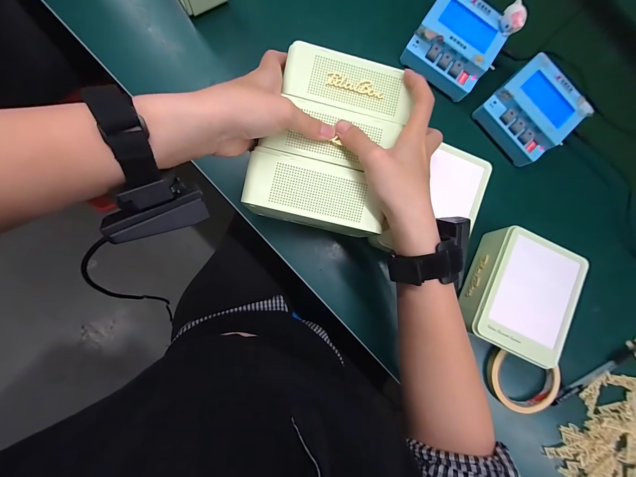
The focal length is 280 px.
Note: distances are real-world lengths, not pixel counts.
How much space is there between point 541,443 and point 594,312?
0.642ft

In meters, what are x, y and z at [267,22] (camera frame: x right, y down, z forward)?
(-0.068, -0.289, 0.369)

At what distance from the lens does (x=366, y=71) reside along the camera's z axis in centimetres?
26.4

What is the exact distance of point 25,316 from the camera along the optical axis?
1025 mm

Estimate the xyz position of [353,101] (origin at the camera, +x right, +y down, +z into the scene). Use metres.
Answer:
(0.034, -0.133, 0.267)

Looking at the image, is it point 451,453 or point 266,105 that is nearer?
point 266,105

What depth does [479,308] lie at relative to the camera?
0.320 meters

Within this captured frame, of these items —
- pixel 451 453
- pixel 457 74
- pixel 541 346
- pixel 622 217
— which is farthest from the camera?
pixel 622 217

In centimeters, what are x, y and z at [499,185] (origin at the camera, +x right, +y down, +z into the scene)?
(27.1, -7.9, 41.2)

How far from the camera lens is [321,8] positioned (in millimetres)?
373

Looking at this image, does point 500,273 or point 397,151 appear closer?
point 397,151

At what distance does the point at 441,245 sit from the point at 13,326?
4.822ft

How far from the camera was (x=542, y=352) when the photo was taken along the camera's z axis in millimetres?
314

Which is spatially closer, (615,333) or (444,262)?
(444,262)

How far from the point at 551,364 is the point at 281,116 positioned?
0.388 metres

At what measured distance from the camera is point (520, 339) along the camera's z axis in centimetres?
31.7

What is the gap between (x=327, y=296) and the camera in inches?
13.96

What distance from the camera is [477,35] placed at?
348mm

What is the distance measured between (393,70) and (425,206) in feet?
0.461

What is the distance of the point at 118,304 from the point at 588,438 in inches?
49.90

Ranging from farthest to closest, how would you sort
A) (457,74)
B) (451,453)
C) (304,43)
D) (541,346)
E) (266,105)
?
(457,74) → (541,346) → (304,43) → (451,453) → (266,105)

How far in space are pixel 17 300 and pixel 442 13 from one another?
152.0cm

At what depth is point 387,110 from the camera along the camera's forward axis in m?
0.269
